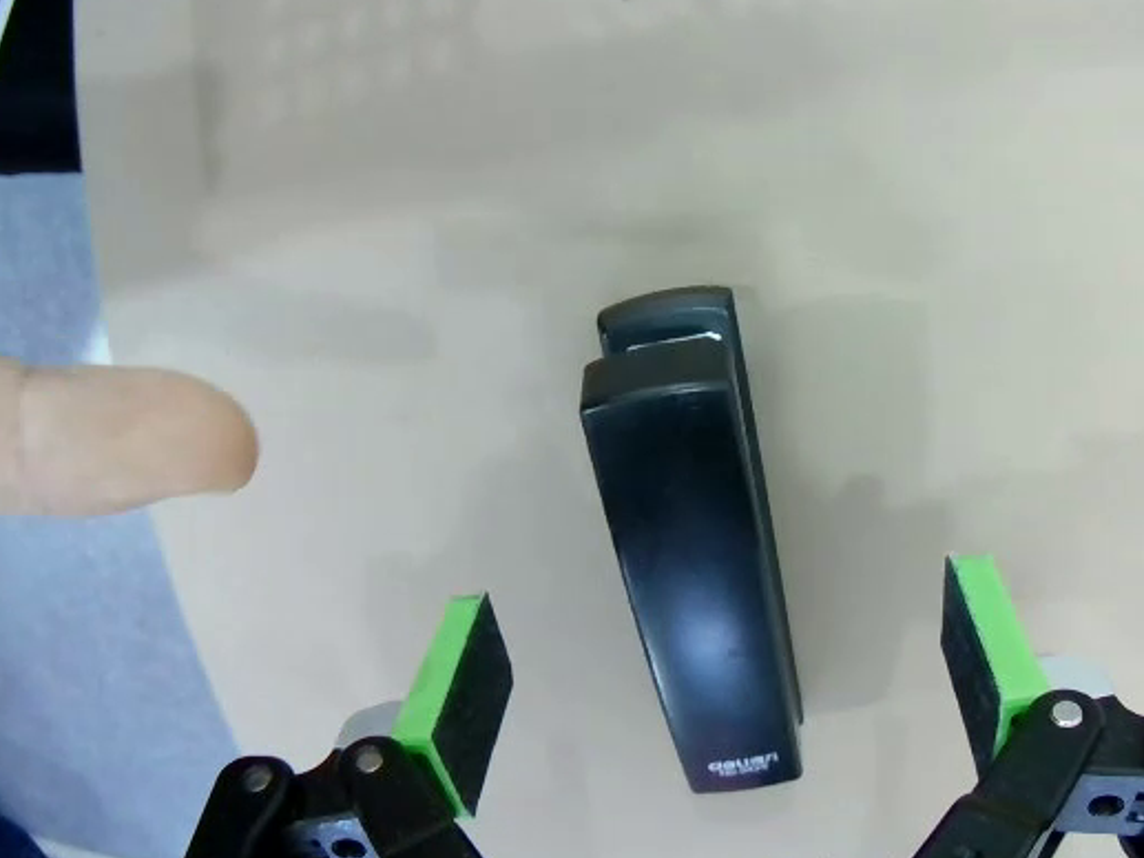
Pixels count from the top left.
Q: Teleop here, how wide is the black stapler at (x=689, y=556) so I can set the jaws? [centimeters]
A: Close to 2.9 centimeters.
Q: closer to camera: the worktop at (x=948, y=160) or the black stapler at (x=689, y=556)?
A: the black stapler
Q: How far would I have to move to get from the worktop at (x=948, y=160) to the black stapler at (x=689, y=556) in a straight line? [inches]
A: Estimated: 4.5 inches.
